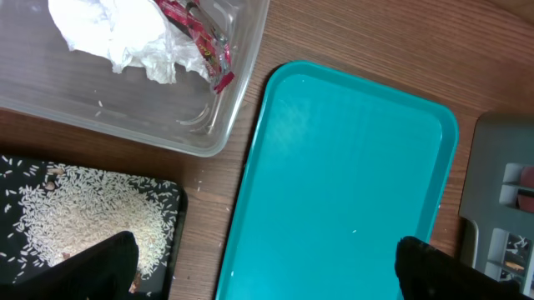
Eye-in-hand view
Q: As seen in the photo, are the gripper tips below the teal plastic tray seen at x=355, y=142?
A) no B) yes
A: B)
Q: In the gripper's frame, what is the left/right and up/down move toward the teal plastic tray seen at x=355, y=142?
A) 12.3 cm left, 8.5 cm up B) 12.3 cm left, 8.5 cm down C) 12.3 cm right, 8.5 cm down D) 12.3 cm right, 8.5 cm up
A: C)
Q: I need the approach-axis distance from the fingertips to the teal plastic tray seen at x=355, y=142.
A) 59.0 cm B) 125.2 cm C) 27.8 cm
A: C)
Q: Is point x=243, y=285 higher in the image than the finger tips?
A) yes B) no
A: B)
